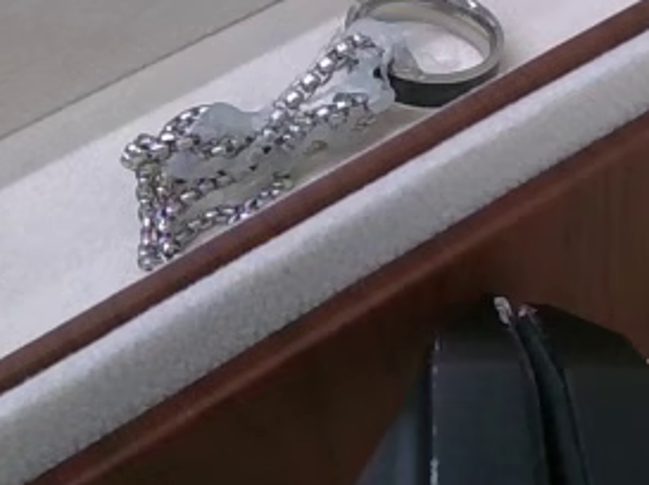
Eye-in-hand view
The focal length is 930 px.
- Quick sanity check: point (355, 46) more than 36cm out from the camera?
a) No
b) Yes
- a
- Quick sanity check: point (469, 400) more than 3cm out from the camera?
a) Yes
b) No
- a
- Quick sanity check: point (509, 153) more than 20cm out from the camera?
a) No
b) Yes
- a
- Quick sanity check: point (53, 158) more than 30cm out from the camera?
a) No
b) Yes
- a
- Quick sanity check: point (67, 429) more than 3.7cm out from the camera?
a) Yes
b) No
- a
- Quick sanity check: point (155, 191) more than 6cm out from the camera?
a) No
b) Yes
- b
